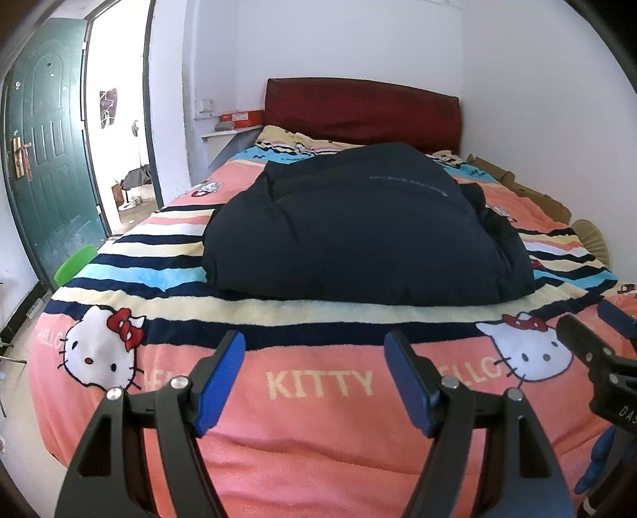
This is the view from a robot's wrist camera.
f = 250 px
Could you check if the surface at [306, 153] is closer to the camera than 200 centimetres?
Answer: Yes.
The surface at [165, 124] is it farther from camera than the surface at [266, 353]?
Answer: Yes.
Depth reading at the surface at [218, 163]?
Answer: 143.2 centimetres.
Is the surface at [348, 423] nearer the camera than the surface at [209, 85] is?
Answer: Yes.
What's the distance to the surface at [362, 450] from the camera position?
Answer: 15.1 centimetres.
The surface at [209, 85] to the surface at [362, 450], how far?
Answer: 177.8 centimetres.
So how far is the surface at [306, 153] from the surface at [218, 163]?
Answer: 61.5 centimetres.
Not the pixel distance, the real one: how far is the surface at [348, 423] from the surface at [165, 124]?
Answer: 153.9 centimetres.
